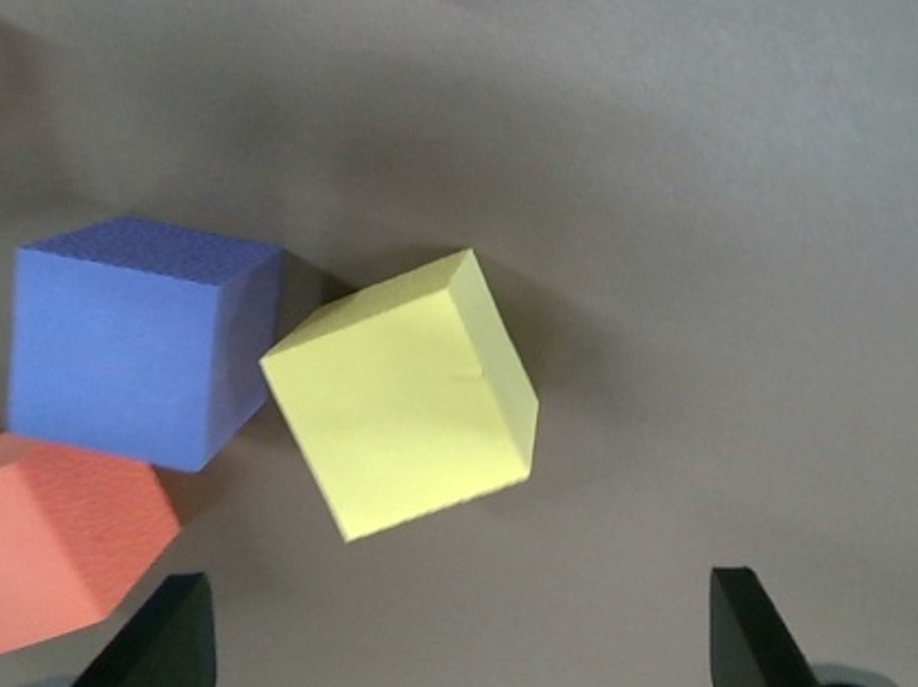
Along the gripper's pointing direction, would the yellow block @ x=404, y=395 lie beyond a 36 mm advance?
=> yes
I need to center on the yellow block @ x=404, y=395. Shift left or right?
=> left
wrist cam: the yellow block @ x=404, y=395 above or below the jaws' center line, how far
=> up: 17 mm
